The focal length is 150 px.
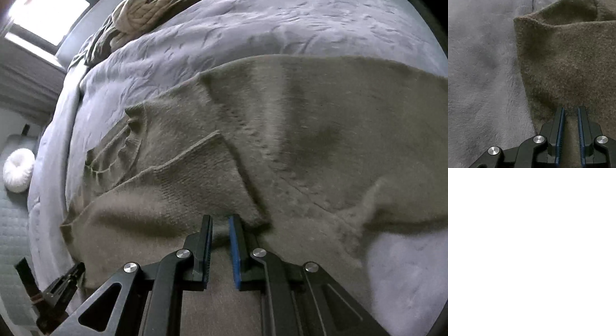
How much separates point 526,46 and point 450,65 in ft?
0.32

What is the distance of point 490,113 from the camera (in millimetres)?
135

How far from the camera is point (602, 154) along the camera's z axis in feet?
0.21

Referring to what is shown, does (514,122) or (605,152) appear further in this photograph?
(514,122)

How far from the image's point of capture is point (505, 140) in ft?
0.42

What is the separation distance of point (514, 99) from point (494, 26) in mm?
90

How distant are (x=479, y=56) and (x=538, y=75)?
0.240ft

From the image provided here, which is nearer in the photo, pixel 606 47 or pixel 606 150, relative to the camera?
pixel 606 150

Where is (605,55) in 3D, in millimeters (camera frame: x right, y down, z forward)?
(60, -24, 110)

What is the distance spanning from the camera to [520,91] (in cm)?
14.5

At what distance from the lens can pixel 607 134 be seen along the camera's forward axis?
0.10 m

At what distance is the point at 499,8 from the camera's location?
0.17m

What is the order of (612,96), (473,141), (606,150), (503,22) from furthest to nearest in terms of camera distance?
(503,22), (473,141), (612,96), (606,150)

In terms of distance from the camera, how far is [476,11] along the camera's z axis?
0.567ft

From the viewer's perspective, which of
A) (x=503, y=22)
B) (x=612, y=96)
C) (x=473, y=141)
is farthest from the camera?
(x=503, y=22)

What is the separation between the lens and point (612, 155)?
5.5 cm

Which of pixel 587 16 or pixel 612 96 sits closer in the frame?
pixel 612 96

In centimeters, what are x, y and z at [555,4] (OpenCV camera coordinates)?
(2.2, -8.6, 14.3)

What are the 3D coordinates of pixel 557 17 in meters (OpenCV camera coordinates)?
(0.024, -0.071, 0.144)

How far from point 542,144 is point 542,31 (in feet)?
0.34

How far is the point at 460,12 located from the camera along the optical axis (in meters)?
0.18

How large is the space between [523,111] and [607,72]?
83mm

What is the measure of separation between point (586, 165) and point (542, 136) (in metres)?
0.03
